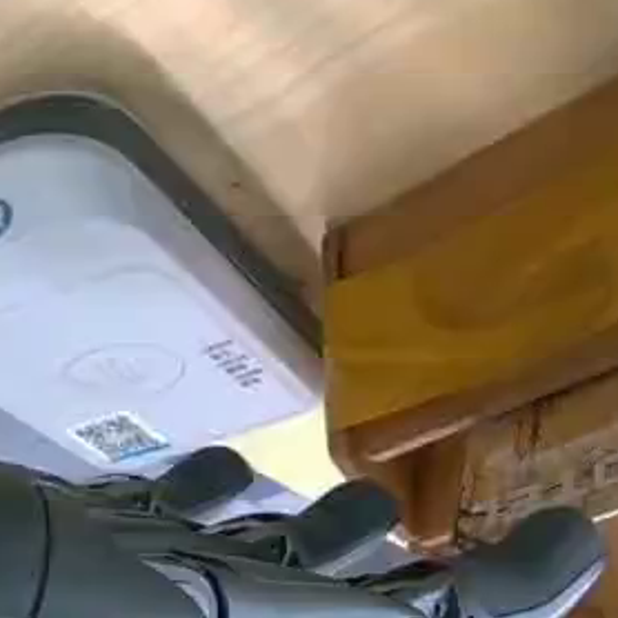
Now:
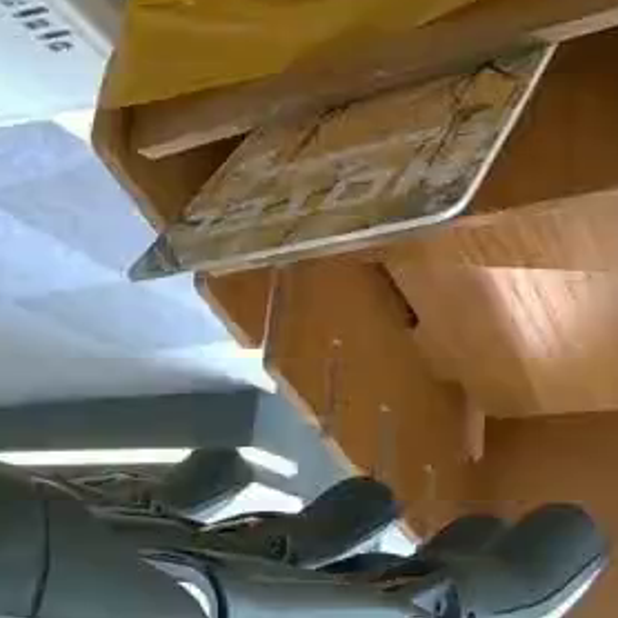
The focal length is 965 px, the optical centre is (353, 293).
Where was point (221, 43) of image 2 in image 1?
[423, 366]
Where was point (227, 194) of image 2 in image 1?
[495, 487]
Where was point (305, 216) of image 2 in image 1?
[587, 495]
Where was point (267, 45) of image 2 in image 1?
[465, 363]
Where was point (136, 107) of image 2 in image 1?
[359, 425]
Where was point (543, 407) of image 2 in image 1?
out of view
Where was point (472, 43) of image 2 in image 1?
out of view
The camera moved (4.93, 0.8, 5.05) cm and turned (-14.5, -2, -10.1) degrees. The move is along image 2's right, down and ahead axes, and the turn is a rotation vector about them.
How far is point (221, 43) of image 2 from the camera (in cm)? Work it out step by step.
Same point in image 1: (423, 366)
Lens distortion: small
Corrected for the turn = (423, 366) rotated by (14.5, 2, 10.1) degrees = (466, 135)
Parallax in x = 466 − 221 = 245 px
Pixels from centre = 466 − 353 = 113 px
Depth = (focal length × move right − pixels from centre × move ahead) ÷ parallax = (965 × 4.93 − 113 × 5.05) ÷ 245 = (4757.45 − 570.65) ÷ 245 = 4186.8 ÷ 245 = 17.1 cm
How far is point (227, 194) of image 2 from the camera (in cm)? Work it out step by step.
Same point in image 1: (495, 487)
Lens distortion: small
Corrected for the turn = (495, 487) rotated by (14.5, 2, 10.1) degrees = (512, 266)
Parallax in x = 512 − 227 = 285 px
Pixels from centre = 512 − 353 = 159 px
Depth = (focal length × move right − pixels from centre × move ahead) ÷ parallax = (965 × 4.93 − 159 × 5.05) ÷ 285 = (4757.45 − 802.95) ÷ 285 = 3954.5 ÷ 285 = 13.9 cm
